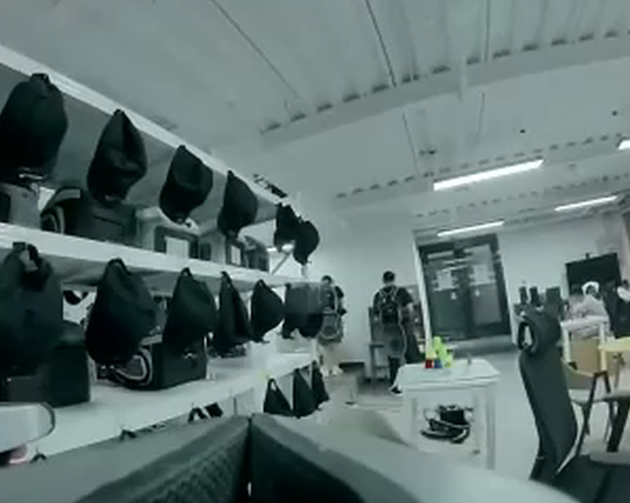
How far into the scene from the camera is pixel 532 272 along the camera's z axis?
16.103 ft

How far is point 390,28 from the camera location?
1.808 m

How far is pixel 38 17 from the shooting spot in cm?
108.3

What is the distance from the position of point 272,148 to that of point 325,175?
1207 millimetres

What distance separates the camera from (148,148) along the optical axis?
925 millimetres

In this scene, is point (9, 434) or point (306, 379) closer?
point (9, 434)

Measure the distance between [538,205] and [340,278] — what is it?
3392 millimetres

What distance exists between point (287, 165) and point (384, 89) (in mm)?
1358

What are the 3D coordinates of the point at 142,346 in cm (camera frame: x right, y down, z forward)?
(-55.7, 31.4, 91.0)

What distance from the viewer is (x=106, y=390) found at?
2.736 feet

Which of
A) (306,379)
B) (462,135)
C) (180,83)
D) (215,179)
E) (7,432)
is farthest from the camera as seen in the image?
(462,135)

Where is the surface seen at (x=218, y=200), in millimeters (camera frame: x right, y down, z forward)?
(-433, -234, 1384)

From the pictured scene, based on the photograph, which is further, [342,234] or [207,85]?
[342,234]

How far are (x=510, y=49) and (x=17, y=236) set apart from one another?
292.9cm

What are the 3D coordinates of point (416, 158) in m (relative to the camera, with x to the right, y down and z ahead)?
(1.177, -1.056, 3.627)

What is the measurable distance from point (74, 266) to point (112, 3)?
152.8 cm

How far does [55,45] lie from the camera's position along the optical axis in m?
1.285

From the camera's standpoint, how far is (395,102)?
2348 millimetres

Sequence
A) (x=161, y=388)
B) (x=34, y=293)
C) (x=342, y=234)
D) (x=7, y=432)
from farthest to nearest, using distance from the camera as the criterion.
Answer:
1. (x=342, y=234)
2. (x=161, y=388)
3. (x=34, y=293)
4. (x=7, y=432)

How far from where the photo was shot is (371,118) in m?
2.484

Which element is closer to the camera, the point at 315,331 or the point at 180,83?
the point at 315,331

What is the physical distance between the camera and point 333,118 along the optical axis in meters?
2.511

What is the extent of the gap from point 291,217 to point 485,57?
1957 mm
